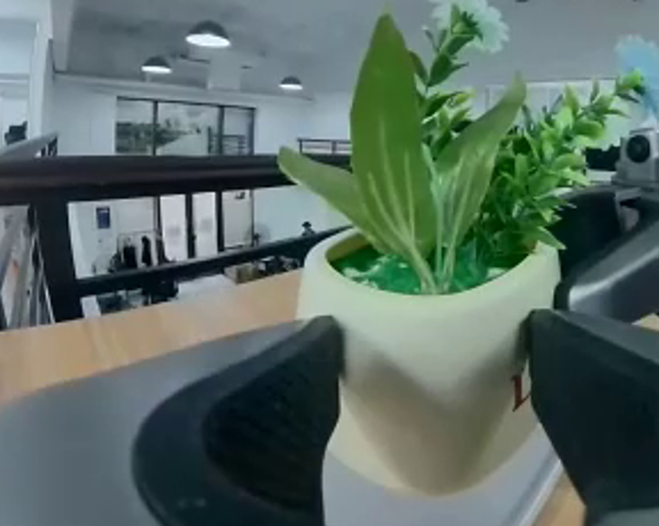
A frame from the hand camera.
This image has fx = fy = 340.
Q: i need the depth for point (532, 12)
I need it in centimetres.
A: 395.8 cm or so.
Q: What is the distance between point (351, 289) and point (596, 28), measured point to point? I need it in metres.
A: Close to 6.316 m.
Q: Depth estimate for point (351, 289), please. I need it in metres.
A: Approximately 0.101 m.
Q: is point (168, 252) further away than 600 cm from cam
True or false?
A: true
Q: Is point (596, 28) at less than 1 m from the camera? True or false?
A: false
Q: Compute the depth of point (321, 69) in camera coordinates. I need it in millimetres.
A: It's roughly 6492 mm from the lens.
